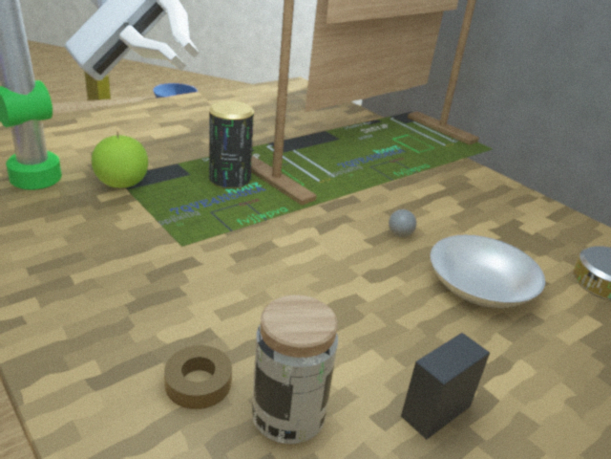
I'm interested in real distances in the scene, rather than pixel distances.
The segment joining the point at column 345, row 93 and the point at column 423, row 118 has a length of 31 cm.
The box @ column 444, row 384 appears at a camera distance of 48 cm.
For the can @ column 230, row 144 versus the point at column 253, row 315, the deeper object is the can @ column 230, row 144.
